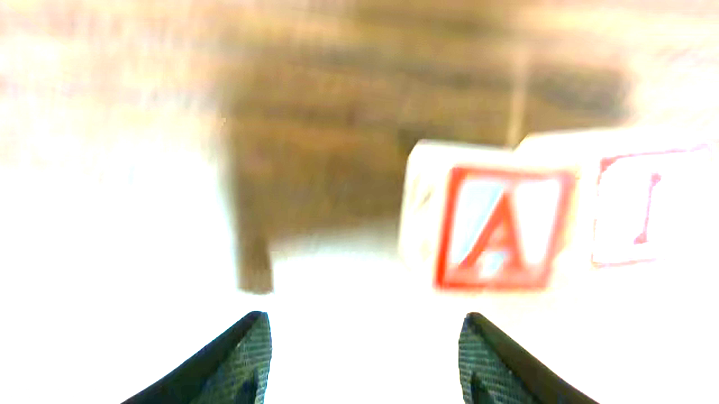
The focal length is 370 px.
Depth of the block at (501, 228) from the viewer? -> Estimated at 0.080 m.
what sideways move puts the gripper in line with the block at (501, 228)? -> It comes to 0.032 m to the right.
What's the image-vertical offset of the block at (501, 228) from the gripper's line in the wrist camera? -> Shift 0.032 m up to line up.
